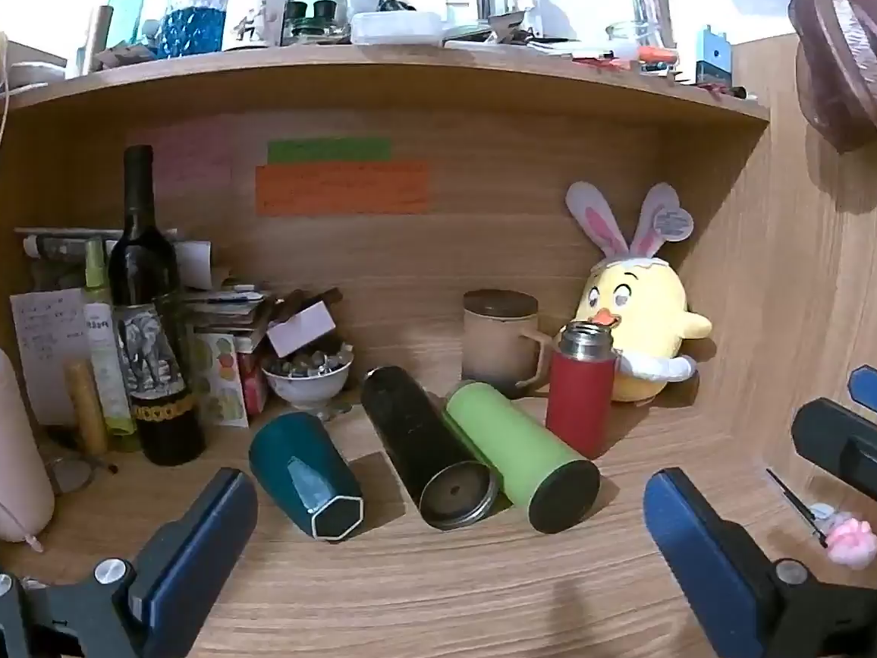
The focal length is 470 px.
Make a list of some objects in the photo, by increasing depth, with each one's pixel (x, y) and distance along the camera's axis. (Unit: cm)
- teal cup: [293, 457], 32.1 cm
- green cylindrical tumbler: [539, 473], 32.2 cm
- dark wine bottle: [145, 281], 33.2 cm
- black tumbler: [449, 487], 33.8 cm
- green spray bottle: [105, 360], 36.0 cm
- red thermos bottle: [584, 360], 39.9 cm
- white bowl: [302, 393], 48.7 cm
- yellow chick plush toy: [633, 292], 50.1 cm
- brown mug: [504, 348], 52.8 cm

